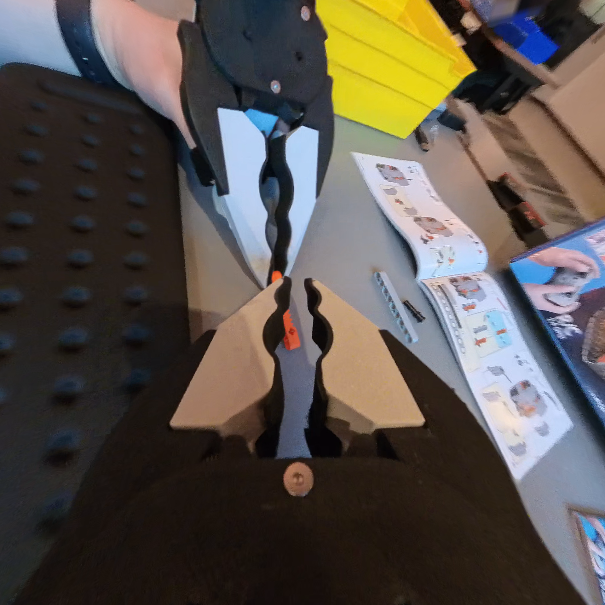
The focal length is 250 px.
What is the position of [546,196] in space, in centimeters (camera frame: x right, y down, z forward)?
(319.2, -138.3, 332.0)

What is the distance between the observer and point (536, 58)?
156.7 centimetres

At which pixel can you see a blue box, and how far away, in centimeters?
(569,304), 27.5 centimeters

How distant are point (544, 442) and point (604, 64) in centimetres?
803.9

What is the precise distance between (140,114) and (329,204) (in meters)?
0.17

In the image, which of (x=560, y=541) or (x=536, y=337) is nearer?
(x=560, y=541)

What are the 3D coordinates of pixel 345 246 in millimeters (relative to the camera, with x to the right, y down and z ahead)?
(41, -54, 243)

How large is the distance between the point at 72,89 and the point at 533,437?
0.46m

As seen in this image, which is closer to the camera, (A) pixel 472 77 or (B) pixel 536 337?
(B) pixel 536 337

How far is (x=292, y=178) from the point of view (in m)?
0.16

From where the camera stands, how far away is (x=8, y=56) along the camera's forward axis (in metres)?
0.16

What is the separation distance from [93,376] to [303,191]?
0.15 metres

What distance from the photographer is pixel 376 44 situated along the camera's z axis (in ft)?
0.88

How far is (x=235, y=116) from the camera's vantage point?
133 mm

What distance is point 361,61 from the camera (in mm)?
280

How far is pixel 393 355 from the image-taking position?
84 millimetres

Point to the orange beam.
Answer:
(290, 330)

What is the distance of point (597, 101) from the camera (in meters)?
4.56

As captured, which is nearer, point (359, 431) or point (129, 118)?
point (359, 431)
